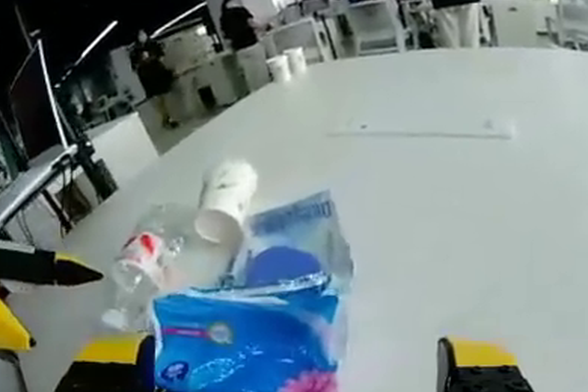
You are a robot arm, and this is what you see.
Can I get the width of the paper cup located at (231, 181)?
A. 29 mm B. 54 mm
B. 54 mm
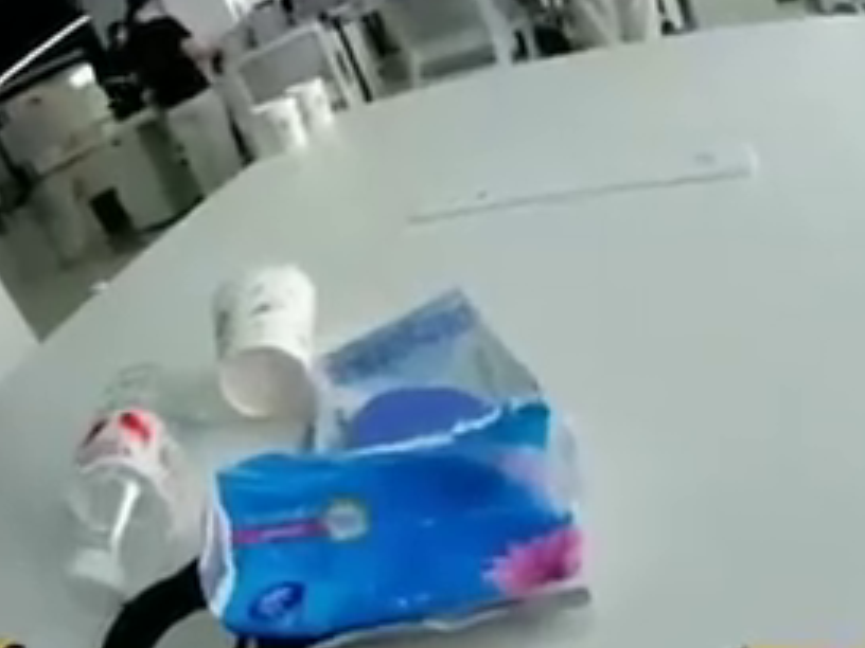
Can I get the width of the white paper cup located at (265, 306)?
A. 56 mm B. 110 mm
A. 56 mm
